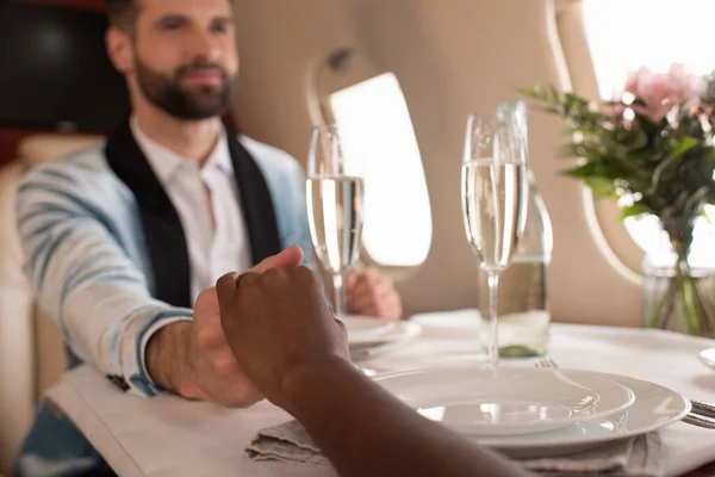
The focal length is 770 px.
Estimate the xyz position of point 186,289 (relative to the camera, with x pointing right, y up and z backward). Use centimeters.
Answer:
(-38, -11, -168)

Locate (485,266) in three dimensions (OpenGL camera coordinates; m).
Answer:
(0.14, -0.03, -0.87)

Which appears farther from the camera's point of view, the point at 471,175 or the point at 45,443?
the point at 45,443

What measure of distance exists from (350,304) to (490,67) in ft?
2.74

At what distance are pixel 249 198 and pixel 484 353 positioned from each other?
999mm

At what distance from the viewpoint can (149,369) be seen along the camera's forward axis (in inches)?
33.3

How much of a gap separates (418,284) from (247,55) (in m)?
1.09

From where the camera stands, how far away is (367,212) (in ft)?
9.30

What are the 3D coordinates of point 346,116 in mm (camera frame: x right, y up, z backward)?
(-41, 438, -2742)

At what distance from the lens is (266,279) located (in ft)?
1.98

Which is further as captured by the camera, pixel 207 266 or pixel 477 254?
pixel 207 266

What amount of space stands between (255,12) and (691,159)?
6.33ft

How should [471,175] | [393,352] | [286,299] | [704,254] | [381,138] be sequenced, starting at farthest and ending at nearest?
[381,138] → [704,254] → [393,352] → [471,175] → [286,299]

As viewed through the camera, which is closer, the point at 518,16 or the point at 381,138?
the point at 518,16

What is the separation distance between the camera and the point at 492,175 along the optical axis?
84 cm

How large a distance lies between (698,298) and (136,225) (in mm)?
1111

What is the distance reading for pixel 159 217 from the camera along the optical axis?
167 cm

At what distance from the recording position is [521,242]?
1061mm

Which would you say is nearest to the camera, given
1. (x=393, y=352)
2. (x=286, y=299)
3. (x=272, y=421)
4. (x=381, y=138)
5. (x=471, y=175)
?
(x=286, y=299)

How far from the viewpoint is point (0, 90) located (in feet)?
8.52

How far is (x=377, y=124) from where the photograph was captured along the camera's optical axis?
265cm

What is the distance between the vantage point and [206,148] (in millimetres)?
1966

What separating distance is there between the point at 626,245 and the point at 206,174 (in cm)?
103
